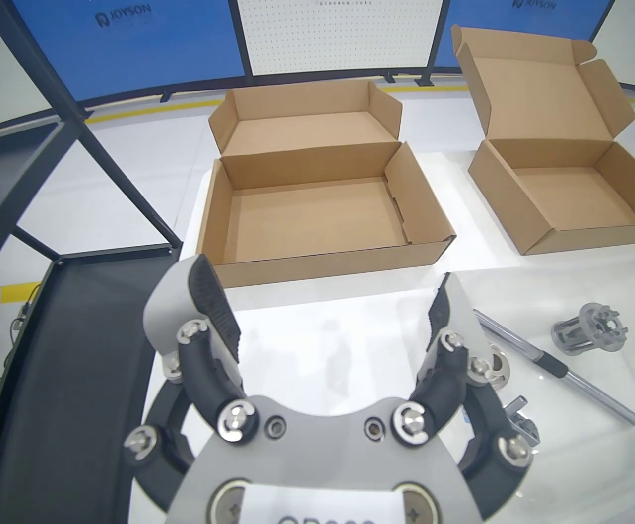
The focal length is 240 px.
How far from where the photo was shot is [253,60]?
136.3cm

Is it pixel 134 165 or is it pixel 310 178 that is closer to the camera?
pixel 310 178

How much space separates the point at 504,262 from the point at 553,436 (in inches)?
8.90

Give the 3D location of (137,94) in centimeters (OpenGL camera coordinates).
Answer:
(-104.4, 103.1, -137.3)

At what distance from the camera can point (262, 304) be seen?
0.317 m

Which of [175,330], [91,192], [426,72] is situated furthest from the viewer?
[426,72]

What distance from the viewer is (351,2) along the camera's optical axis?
4.024ft

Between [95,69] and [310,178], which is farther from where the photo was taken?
[95,69]

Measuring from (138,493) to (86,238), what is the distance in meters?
1.007

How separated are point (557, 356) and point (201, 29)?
1.894 meters

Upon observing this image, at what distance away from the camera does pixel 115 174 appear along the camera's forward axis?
385 millimetres

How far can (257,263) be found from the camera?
0.277 m

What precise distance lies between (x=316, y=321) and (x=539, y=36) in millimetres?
727

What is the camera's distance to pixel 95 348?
0.415 metres

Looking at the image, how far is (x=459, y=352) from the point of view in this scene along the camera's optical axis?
0.078m

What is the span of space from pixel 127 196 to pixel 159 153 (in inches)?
36.43

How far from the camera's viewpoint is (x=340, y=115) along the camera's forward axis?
497mm

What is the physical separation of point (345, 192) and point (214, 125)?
23.8cm

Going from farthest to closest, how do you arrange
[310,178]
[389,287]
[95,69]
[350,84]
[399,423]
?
[95,69] → [350,84] → [310,178] → [389,287] → [399,423]

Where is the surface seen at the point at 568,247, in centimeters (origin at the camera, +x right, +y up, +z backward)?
(40.4, 2.3, -33.9)

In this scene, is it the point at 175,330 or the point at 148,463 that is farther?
the point at 175,330

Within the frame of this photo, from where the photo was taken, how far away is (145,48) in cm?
121.0

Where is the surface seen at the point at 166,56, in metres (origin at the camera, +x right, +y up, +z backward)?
(-0.803, 1.173, -1.264)
